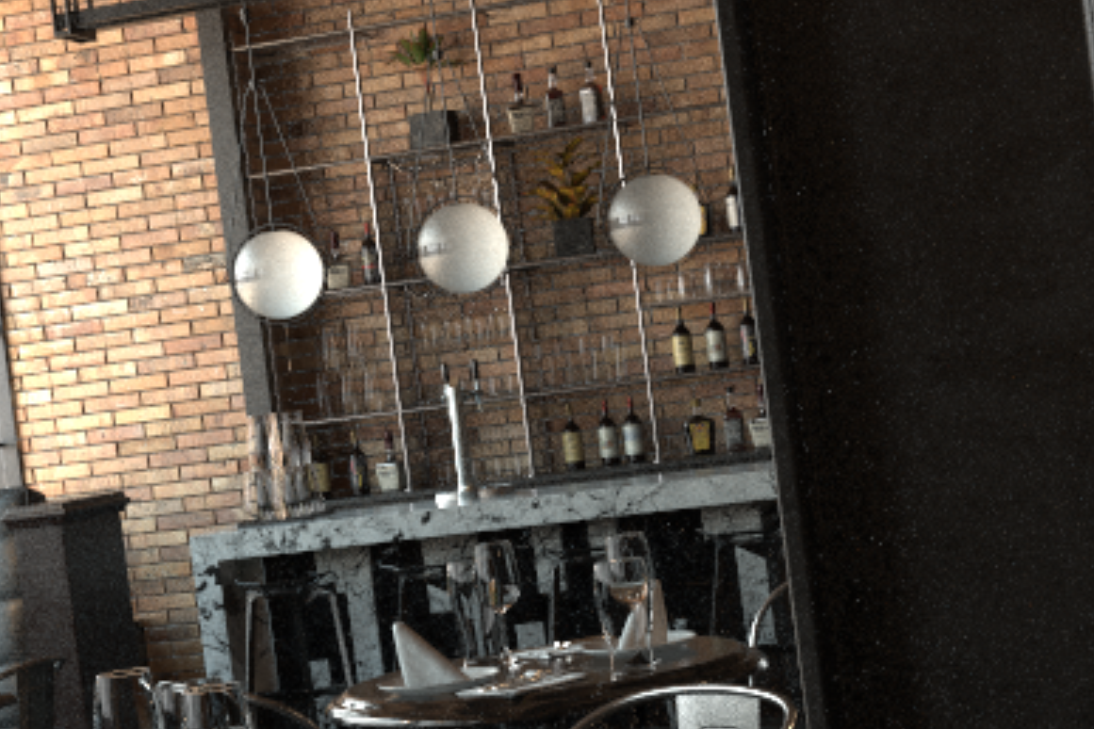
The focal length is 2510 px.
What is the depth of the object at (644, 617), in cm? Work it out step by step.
Edge pixels: (606, 644), (666, 606)
Real span ≈ 13.9 cm
Span in the image = √((666 - 606)² + (644 - 606)²) = 71 px
Depth = focal length × real span / span in the image = 2510 × 13.9 / 71 = 491.4 cm
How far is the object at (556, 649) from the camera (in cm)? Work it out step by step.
Edge pixels: (517, 654), (609, 647)
Real span ≈ 19.0 cm
Span in the image = √((609 - 517)² + (654 - 647)²) = 92 px
Depth = focal length × real span / span in the image = 2510 × 19.0 / 92 = 518.4 cm
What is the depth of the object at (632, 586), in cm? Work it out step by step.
Edge pixels: (623, 531), (644, 651)
Real span ≈ 23.1 cm
Span in the image = √((644 - 623)² + (651 - 531)²) = 122 px
Depth = focal length × real span / span in the image = 2510 × 23.1 / 122 = 475.3 cm
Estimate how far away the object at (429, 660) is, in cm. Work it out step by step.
Edge pixels: (391, 632), (494, 679)
Real span ≈ 21.6 cm
Span in the image = √((494 - 391)² + (679 - 632)²) = 113 px
Depth = focal length × real span / span in the image = 2510 × 21.6 / 113 = 479.8 cm
